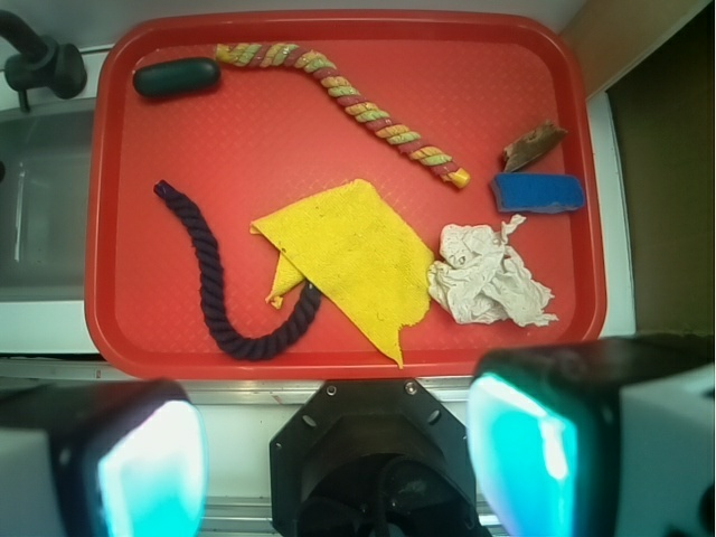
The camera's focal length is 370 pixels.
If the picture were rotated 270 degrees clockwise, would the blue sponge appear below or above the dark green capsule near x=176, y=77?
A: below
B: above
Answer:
B
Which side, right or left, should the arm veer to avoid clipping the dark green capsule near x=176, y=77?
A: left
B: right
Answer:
B
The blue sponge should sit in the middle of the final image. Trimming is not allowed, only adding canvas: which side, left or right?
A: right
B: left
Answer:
A
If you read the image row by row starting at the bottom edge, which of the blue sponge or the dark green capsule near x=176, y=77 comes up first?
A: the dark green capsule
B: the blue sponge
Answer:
B
